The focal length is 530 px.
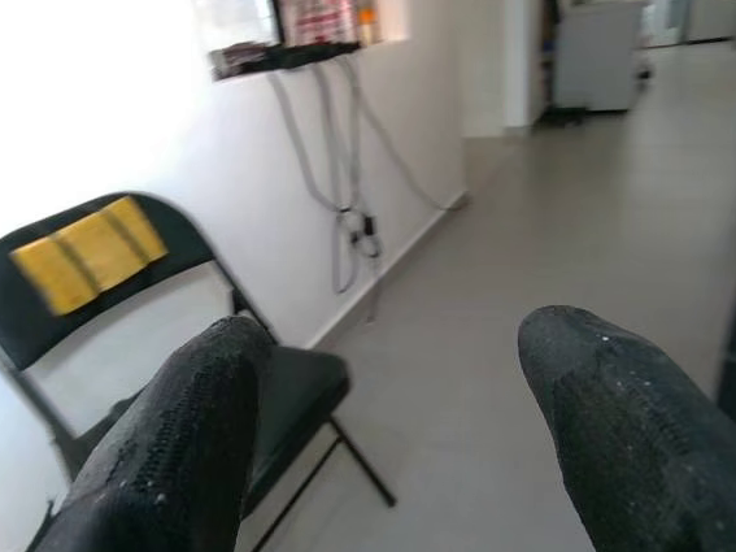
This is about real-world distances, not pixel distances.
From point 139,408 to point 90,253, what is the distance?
2.864ft

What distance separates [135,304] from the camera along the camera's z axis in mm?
986

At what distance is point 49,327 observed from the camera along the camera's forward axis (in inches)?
30.93

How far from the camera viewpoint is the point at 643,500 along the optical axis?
0.213 feet

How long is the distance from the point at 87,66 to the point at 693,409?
1036 mm

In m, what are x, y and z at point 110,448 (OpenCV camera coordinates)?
(-0.032, 0.022, 0.065)

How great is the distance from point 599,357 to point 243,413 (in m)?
0.055

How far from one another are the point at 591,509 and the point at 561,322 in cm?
3.1

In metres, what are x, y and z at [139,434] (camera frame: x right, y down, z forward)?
(-0.029, 0.020, 0.065)

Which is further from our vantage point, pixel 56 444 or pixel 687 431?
pixel 56 444

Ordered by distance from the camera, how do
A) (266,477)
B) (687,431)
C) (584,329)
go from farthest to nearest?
(266,477), (584,329), (687,431)

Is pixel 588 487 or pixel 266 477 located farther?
pixel 266 477

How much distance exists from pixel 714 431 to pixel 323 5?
172.0 centimetres

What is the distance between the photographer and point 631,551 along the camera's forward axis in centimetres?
6.7

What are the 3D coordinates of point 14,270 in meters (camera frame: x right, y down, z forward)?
(-0.527, -0.008, 0.775)

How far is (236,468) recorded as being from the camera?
7.9 cm

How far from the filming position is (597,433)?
0.074 meters

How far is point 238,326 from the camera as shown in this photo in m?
0.094

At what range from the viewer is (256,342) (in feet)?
0.310

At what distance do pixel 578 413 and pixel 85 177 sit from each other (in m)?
0.993

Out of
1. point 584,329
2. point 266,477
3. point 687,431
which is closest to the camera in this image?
point 687,431

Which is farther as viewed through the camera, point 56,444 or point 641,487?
point 56,444

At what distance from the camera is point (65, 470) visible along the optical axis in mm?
811
